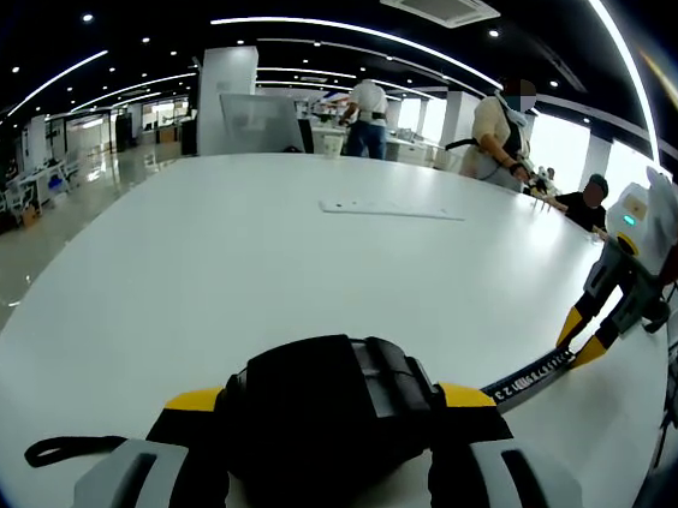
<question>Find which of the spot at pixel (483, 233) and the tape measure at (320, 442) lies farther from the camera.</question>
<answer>the spot at pixel (483, 233)</answer>
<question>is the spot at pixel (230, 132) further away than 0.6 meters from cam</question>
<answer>yes</answer>
